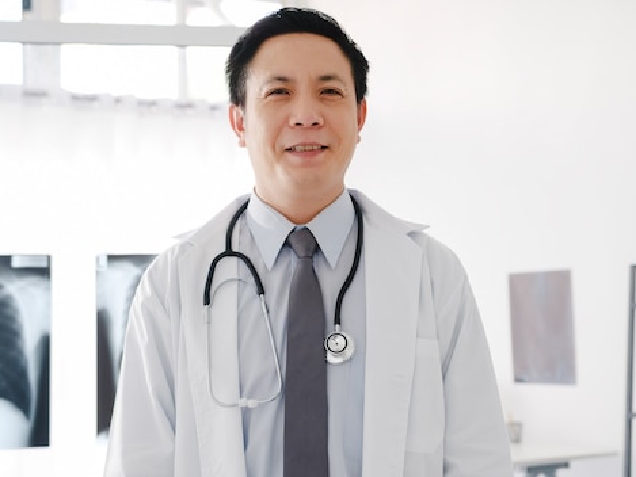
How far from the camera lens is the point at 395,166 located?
4694mm

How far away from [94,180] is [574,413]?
2.17m

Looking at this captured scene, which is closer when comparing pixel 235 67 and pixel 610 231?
pixel 235 67

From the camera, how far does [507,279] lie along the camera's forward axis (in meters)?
4.18

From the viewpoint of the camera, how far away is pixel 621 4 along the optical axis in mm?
3601

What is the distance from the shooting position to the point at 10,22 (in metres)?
2.57

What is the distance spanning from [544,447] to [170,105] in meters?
2.00

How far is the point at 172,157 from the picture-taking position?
9.44 feet

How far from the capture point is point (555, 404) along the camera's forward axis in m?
3.96

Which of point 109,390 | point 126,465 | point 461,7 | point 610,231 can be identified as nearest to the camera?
point 126,465

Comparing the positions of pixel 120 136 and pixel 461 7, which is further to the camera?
pixel 461 7

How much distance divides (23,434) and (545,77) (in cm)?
249

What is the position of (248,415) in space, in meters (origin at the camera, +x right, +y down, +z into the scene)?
(-0.10, 0.26, 1.39)

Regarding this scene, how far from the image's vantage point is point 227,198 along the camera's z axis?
2.86 metres

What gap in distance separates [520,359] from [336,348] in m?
2.93

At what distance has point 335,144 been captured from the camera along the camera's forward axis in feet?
4.51

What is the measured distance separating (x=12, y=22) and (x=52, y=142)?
0.40 m

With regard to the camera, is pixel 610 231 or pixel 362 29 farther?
pixel 362 29

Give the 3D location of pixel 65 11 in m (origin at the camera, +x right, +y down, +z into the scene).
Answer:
(-0.75, -0.67, 2.85)

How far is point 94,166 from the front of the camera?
9.30 ft

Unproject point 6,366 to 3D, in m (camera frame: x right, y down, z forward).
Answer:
(-0.89, 0.37, 2.75)

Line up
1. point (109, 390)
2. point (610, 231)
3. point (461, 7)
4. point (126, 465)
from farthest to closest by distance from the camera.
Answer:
point (461, 7) > point (610, 231) > point (109, 390) > point (126, 465)

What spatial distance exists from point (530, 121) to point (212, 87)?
1658mm
